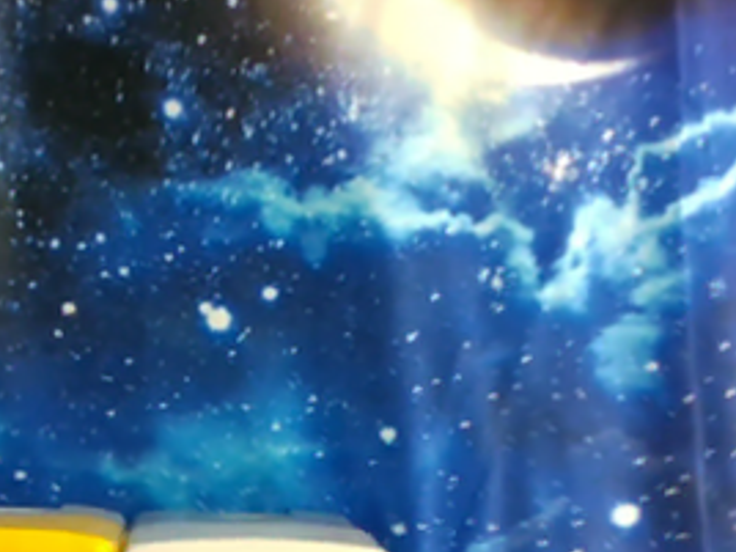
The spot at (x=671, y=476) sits 16 inches from the camera.
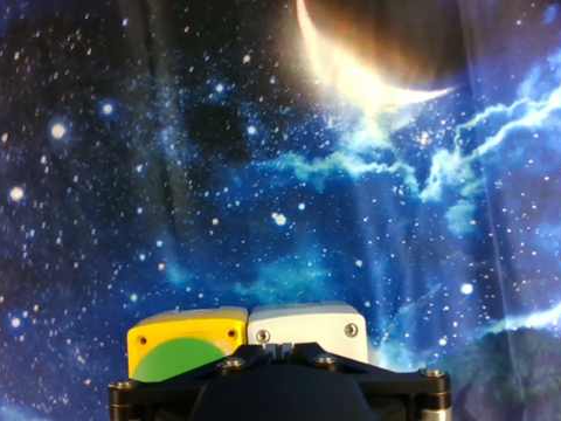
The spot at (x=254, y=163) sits 15 inches from the camera.
